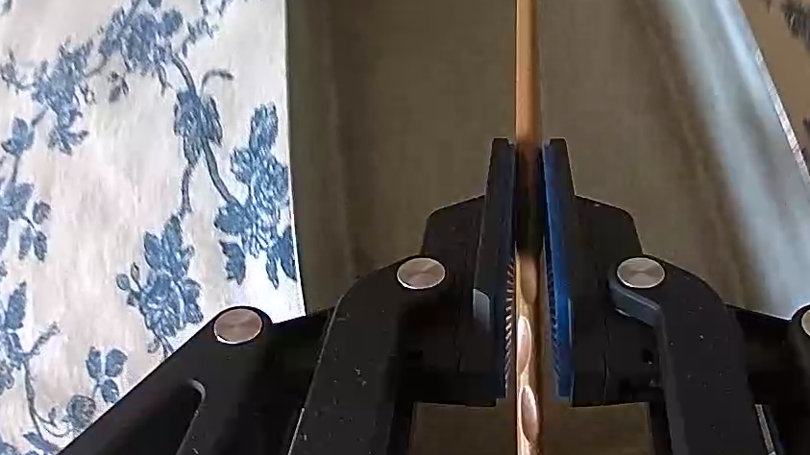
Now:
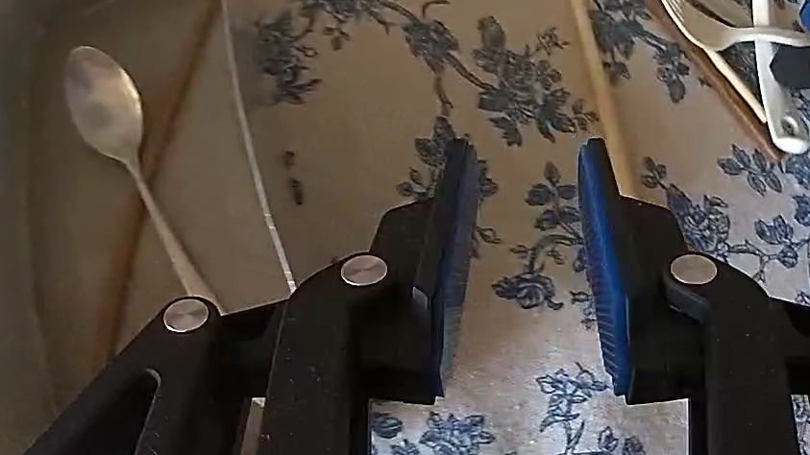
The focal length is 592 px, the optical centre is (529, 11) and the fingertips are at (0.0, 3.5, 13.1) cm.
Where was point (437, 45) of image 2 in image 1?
out of view
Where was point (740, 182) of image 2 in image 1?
out of view
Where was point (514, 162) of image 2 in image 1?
out of view
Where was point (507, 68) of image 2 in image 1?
out of view
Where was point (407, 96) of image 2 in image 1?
[794, 76]
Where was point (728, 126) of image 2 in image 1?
out of view
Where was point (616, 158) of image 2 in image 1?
out of view
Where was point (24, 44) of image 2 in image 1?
out of view
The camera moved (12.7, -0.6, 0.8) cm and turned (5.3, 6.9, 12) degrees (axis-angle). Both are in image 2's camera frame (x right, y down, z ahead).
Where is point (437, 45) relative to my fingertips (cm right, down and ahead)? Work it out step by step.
Same point in image 1: out of view, so can't triangulate
Depth by eye: about 22.9 cm
Right of the camera = (x - centre x) * depth / focal length = (437 - 529) * 22.9 / 592 = -3.6 cm
Down from the camera = (y - centre y) * depth / focal length = (45 - 11) * 22.9 / 592 = 1.3 cm
Offset = (right, down, depth) - fingertips = (-3.6, 1.3, 22.9) - (0.0, 3.5, 13.1) = (-3.6, -2.2, 9.8) cm
Is that point where the fingertips would close? no
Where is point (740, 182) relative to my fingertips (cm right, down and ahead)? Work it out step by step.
Same point in image 1: out of view, so can't triangulate
Depth by eye: about 20.2 cm
Right of the camera: about 7.8 cm
Down from the camera: about 6.3 cm
Offset = (right, down, depth) - fingertips = (7.8, 6.3, 20.2) - (0.0, 3.5, 13.1) = (7.8, 2.8, 7.1) cm
Is that point where the fingertips would close? no
